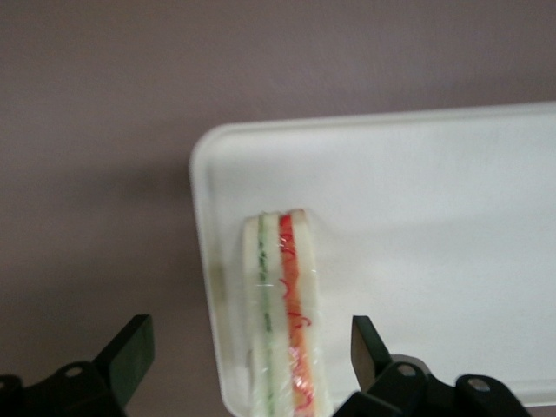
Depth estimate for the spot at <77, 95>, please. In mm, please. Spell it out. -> Two hundred forty-seven millimetres.
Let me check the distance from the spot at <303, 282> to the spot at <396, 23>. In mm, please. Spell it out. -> One hundred ninety-three millimetres.
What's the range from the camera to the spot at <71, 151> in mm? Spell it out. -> Two hundred fifty-seven millimetres.
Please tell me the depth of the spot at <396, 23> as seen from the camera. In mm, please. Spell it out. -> Two hundred thirty-six millimetres.
